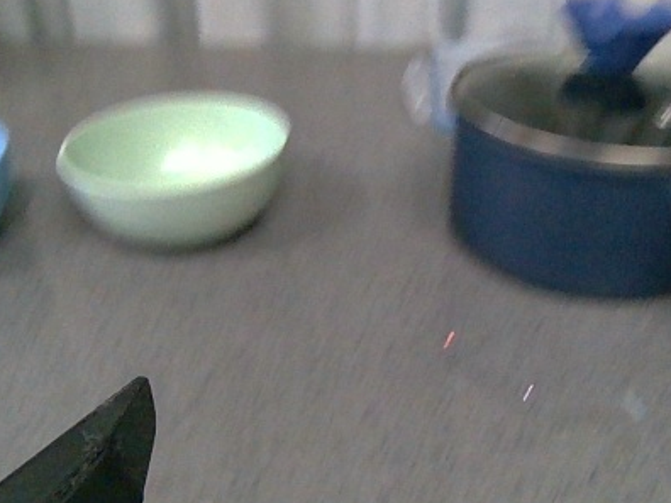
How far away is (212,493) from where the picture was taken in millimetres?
264

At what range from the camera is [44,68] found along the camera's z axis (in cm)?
71.7

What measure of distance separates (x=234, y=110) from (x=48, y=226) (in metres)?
0.14

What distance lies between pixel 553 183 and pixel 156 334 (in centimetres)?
21.1

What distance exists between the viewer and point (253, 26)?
2.507ft

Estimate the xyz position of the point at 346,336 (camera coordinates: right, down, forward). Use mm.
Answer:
(6, 42, 340)

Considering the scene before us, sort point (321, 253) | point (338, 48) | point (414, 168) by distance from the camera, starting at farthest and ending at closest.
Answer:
point (338, 48) → point (414, 168) → point (321, 253)

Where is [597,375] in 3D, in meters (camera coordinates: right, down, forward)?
(0.122, 0.058, 0.310)

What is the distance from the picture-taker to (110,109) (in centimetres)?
61.0

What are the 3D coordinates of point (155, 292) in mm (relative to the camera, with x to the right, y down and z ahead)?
(-99, 22, 375)

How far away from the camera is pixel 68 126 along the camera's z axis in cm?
58.0

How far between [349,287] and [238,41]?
0.49m

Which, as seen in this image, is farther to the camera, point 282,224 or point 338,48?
point 338,48

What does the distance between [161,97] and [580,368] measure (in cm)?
46.7

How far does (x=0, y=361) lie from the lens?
0.33 metres

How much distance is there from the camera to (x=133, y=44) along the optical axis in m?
0.78

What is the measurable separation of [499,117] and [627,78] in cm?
8.4

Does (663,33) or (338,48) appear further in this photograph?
(338,48)

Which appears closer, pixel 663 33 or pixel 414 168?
pixel 663 33

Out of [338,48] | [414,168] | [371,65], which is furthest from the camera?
[338,48]

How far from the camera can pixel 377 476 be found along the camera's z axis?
0.27 m

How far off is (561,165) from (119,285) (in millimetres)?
244

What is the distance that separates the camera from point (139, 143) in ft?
1.50
